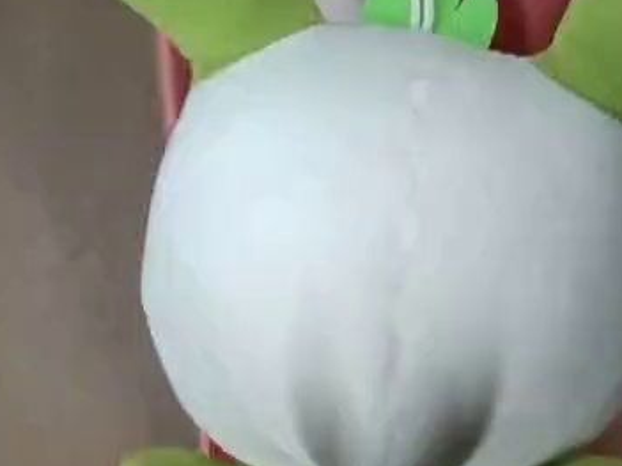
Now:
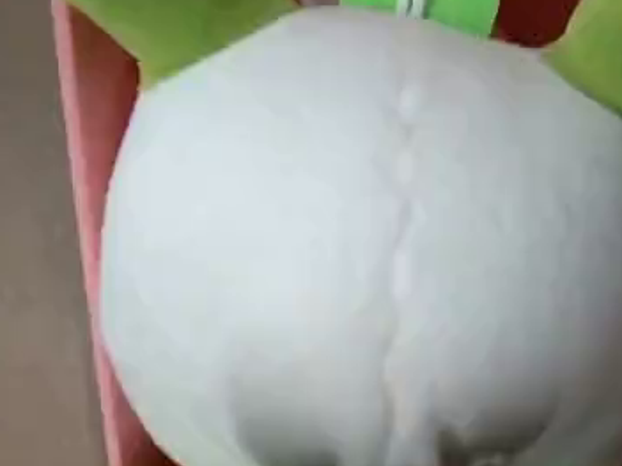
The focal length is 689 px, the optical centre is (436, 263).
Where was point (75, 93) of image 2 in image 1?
[167, 66]
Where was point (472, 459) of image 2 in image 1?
moved
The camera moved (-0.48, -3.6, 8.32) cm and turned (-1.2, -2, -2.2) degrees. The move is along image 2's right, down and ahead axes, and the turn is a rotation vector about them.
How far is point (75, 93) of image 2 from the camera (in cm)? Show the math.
Match in image 1: (167, 66)
Lens distortion: small
Without the rotation = (167, 66) rotated by (1.2, 2, 2.2) degrees = (201, 43)
Parallax in x = 201 − 75 = 126 px
Pixels from centre = 201 − 436 = -235 px
Depth = (focal length × move right − pixels from centre × move ahead) ÷ parallax = (689 × (-0.48) − (-235) × 8.32) ÷ 126 = (-330.72 − (-1955.2)) ÷ 126 = 1624.48 ÷ 126 = 12.9 cm
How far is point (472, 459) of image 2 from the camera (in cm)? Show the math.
Match in image 1: it moved, so can't triangulate
Estimated depth ≈ 13.2 cm
